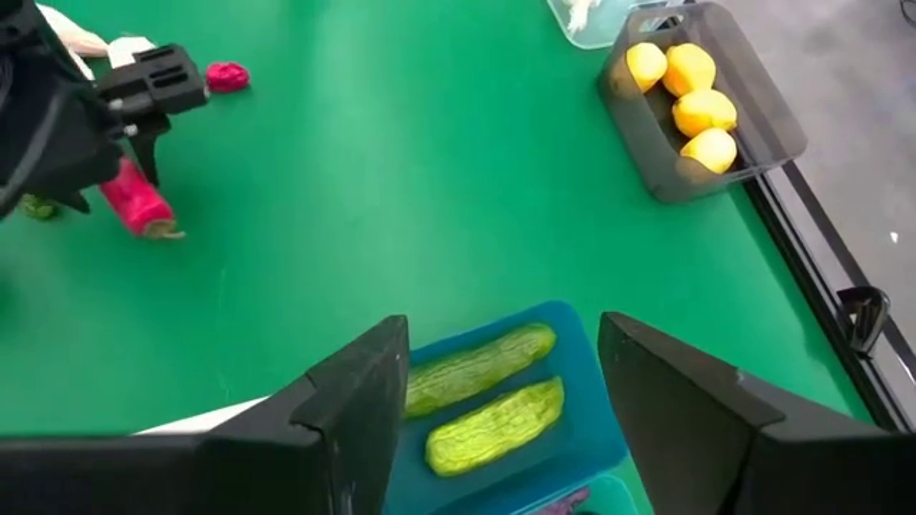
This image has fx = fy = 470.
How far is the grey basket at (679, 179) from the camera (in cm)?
49.1
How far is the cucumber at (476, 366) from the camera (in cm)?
35.5
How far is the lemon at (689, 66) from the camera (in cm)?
54.7
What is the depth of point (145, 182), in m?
0.37
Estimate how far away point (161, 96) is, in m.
0.31
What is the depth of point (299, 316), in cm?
39.5
